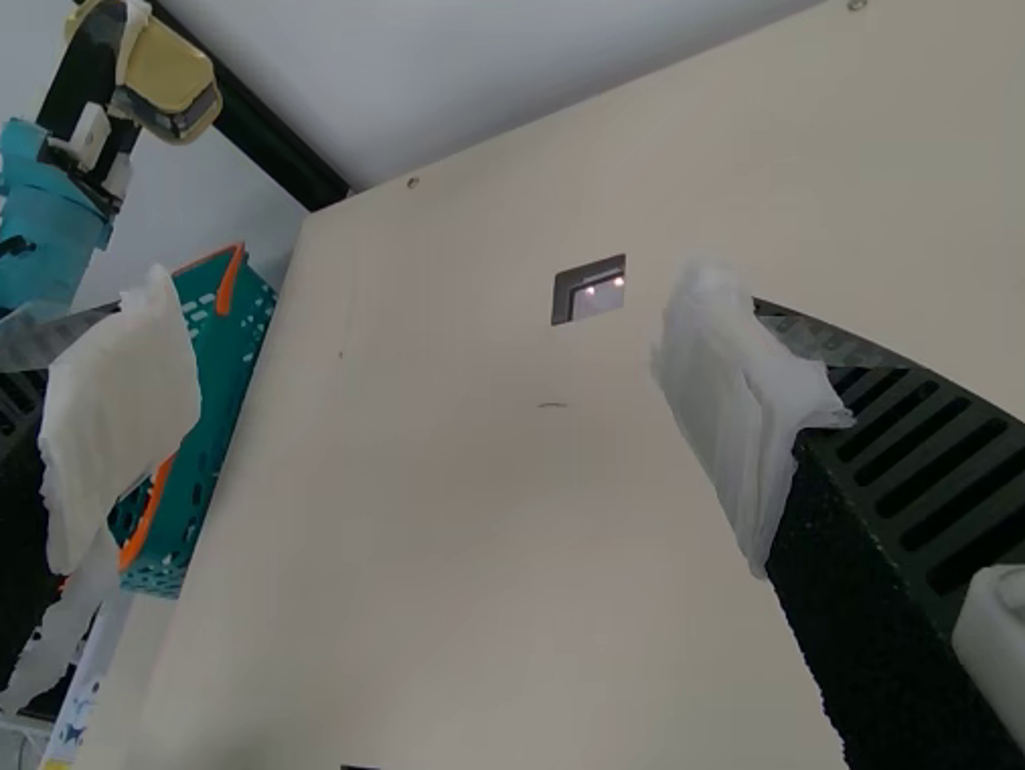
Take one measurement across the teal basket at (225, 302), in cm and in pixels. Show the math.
Actual span ≈ 37.0 cm
Edge pixels: (143, 591), (236, 246)
Span in the image = sqrt((236 - 143)^2 + (591 - 246)^2) = 357 px
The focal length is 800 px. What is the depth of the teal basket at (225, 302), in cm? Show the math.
Depth = focal length * actual span / span in the image = 800 * 37.0 / 357 = 82.9 cm
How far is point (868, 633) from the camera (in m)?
0.075
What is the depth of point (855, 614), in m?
0.077
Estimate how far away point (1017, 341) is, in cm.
41.1
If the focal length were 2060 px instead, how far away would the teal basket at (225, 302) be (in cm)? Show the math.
Depth = focal length * actual span / span in the image = 2060 * 37.0 / 357 = 213.5 cm
